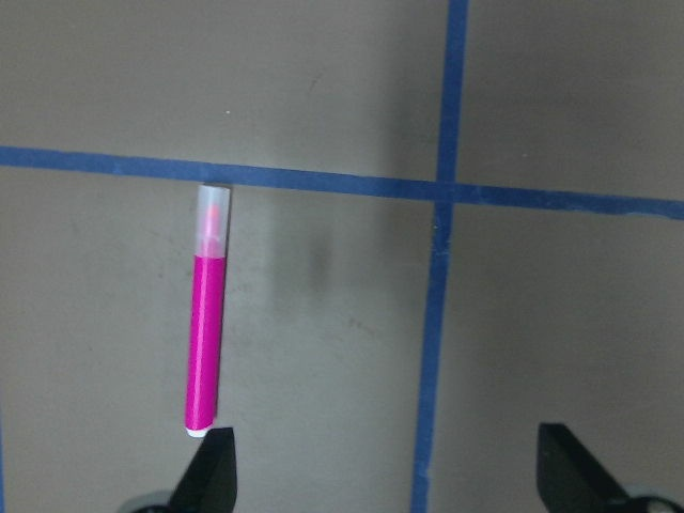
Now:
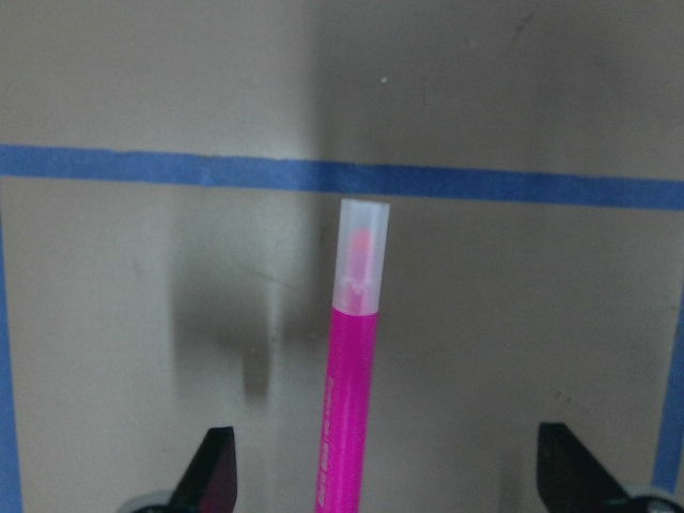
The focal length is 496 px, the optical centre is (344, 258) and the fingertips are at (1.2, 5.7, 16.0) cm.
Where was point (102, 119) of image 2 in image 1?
[54, 131]
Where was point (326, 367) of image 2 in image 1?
[192, 292]
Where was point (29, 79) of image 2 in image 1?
[10, 104]
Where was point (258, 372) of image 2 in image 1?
[150, 297]
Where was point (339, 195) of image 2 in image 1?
[201, 182]
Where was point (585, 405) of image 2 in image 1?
[369, 328]
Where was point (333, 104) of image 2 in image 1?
[197, 125]
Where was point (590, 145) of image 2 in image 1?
[361, 156]
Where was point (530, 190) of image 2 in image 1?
[324, 183]
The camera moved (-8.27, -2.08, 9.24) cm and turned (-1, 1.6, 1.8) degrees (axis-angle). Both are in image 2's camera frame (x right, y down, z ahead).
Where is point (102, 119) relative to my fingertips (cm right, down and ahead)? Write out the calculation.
Same point in image 1: (54, 131)
Lens distortion: small
With the camera's turn undone = (54, 131) rotated by (1, -1.6, -1.8) degrees = (30, 129)
Shift in x = 30 - 102 = -72 px
Pixels from centre = 30 - 344 = -314 px
Depth = (focal length · move right - pixels from centre · move ahead) / shift = (496 · (-8.27) - (-314) · 9.24) / (-72) = (-4101.92 - (-2901.36)) / (-72) = -1200.56 / (-72) = 16.7 cm
Right of the camera = (x - centre x) · depth / focal length = (102 - 344) · 16.7 / 496 = -8.1 cm
Down from the camera = (y - centre y) · depth / focal length = (119 - 258) · 16.7 / 496 = -4.7 cm
Offset = (right, down, depth) - fingertips = (-8.1, -4.7, 16.7) - (1.2, 5.7, 16.0) = (-9.3, -10.4, 0.7) cm
Is that point where the fingertips would close? no
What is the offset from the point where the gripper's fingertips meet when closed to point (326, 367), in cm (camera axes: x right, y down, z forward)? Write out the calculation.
Same point in image 1: (192, 292)
Lens distortion: small
With the camera's turn undone = (192, 292) rotated by (1, -1.6, -1.8) degrees = (178, 289)
Shift in x = 178 - 326 = -148 px
Pixels from centre = 178 - 344 = -166 px
Depth = (focal length · move right - pixels from centre · move ahead) / shift = (496 · (-8.27) - (-166) · 9.24) / (-148) = (-4101.92 - (-1533.84)) / (-148) = -2568.08 / (-148) = 17.4 cm
Right of the camera = (x - centre x) · depth / focal length = (326 - 344) · 17.4 / 496 = -0.6 cm
Down from the camera = (y - centre y) · depth / focal length = (367 - 258) · 17.4 / 496 = 3.8 cm
Offset = (right, down, depth) - fingertips = (-0.6, 3.8, 17.4) - (1.2, 5.7, 16.0) = (-1.8, -1.9, 1.4) cm
Is that point where the fingertips would close? no
